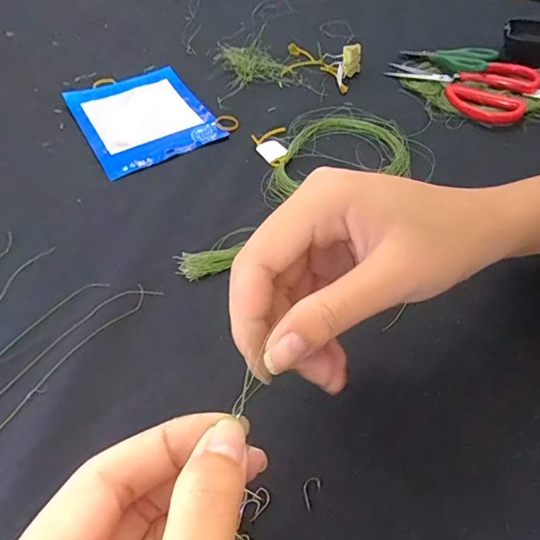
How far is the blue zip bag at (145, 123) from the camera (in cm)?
39.7
